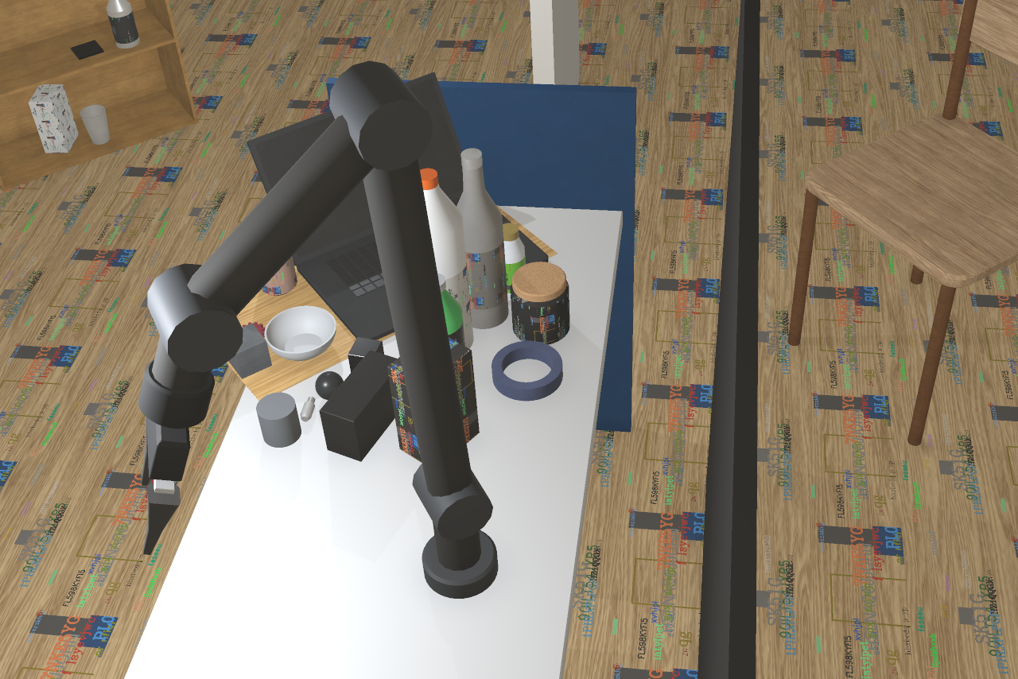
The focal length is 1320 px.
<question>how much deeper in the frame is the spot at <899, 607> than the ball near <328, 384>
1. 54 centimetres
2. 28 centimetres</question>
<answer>1</answer>
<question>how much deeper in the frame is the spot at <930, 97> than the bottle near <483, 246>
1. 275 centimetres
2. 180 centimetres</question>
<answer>2</answer>
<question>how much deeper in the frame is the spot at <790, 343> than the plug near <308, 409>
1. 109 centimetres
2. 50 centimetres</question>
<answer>1</answer>
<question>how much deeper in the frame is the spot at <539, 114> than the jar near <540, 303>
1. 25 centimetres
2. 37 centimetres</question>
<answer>2</answer>
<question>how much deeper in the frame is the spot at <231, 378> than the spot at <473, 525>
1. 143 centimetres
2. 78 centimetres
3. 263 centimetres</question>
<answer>1</answer>
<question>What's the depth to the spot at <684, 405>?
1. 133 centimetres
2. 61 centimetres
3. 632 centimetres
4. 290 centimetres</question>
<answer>4</answer>
